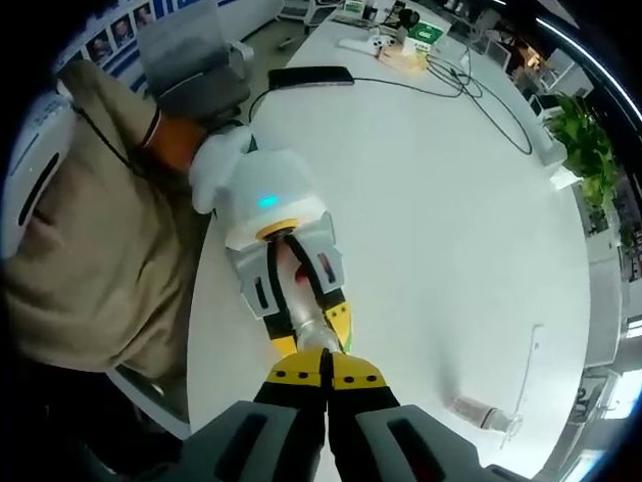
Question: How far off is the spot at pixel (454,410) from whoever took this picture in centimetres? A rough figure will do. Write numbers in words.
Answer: eighteen centimetres

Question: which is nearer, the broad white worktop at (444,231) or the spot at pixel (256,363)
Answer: the spot at pixel (256,363)

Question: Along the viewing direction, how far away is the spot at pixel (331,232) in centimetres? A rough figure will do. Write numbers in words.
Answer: eighteen centimetres

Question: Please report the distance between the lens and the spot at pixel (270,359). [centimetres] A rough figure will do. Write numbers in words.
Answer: twenty centimetres

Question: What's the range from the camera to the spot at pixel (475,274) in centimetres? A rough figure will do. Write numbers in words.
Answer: twenty-five centimetres

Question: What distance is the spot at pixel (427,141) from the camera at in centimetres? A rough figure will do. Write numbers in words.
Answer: thirty-one centimetres

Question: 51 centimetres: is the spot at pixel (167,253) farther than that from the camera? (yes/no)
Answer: no

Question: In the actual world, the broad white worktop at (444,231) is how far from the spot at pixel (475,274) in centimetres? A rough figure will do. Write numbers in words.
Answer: eight centimetres

